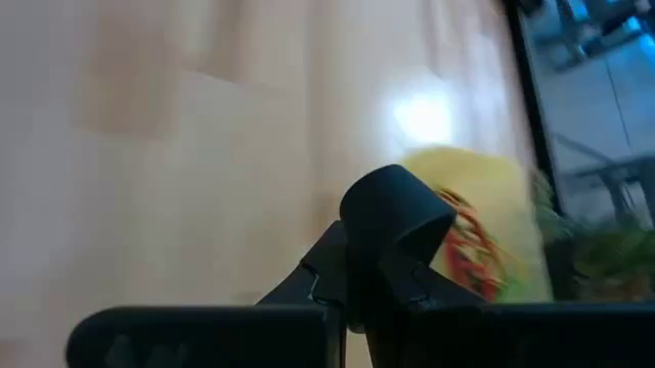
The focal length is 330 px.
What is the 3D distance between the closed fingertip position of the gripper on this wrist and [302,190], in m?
0.120

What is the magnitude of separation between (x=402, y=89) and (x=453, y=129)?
0.078m

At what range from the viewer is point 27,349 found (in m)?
0.132

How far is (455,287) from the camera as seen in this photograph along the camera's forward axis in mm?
66

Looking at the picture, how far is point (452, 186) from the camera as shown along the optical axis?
29.3 centimetres

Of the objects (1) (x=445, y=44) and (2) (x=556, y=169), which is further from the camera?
(2) (x=556, y=169)

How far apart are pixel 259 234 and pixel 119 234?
0.238 ft

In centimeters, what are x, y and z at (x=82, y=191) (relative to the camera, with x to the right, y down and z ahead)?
(-11.4, 0.5, 15.5)

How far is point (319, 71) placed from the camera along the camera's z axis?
26.0 cm

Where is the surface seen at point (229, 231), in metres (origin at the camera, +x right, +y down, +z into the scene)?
(-0.055, 0.028, 0.190)

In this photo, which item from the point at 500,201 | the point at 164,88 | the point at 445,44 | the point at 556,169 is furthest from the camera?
the point at 556,169

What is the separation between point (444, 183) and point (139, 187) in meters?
0.227

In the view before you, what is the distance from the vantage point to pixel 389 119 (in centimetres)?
29.4

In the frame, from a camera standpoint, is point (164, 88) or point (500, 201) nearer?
point (164, 88)

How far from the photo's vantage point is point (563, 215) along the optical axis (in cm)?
38.4

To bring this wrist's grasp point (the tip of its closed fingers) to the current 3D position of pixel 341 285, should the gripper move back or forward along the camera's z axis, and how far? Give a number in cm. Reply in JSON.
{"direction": "back", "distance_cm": 4.4}

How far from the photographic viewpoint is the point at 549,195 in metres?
0.409

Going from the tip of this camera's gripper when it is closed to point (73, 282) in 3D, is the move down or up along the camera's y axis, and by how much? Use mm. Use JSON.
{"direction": "down", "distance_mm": 26}

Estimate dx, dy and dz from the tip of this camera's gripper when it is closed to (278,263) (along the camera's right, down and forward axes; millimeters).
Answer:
(-39, 31, 94)

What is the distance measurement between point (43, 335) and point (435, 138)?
0.313 meters

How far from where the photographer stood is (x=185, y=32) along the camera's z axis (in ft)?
0.668

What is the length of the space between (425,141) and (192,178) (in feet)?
0.709

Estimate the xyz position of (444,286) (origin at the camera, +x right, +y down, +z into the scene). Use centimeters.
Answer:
(2.3, 2.1, 6.6)

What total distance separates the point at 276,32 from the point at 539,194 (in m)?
0.366

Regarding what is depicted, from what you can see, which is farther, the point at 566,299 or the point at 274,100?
the point at 566,299

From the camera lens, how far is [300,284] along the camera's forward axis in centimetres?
6.4

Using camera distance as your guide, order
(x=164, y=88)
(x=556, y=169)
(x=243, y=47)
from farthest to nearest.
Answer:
1. (x=556, y=169)
2. (x=243, y=47)
3. (x=164, y=88)
